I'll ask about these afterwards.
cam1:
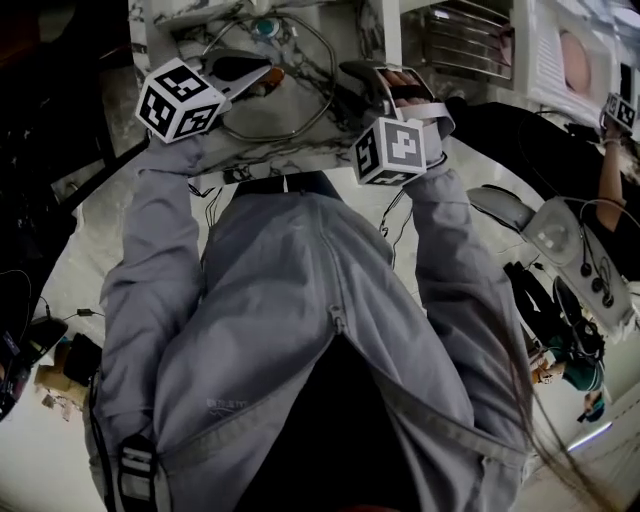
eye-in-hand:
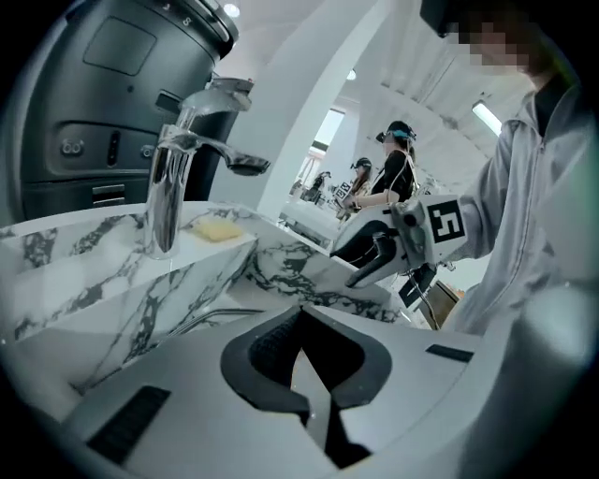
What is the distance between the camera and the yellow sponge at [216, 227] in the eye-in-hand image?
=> roughly 25.9 cm
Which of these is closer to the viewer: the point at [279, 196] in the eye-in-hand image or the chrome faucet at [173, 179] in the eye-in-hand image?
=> the chrome faucet at [173, 179] in the eye-in-hand image
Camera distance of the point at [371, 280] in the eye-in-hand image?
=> roughly 18.0 cm
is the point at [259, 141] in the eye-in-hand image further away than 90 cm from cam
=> no
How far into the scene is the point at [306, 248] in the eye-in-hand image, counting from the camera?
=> roughly 29.8 cm
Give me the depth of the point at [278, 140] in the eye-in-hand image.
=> roughly 39.3 cm
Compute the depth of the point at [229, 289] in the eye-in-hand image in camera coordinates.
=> roughly 30.5 cm
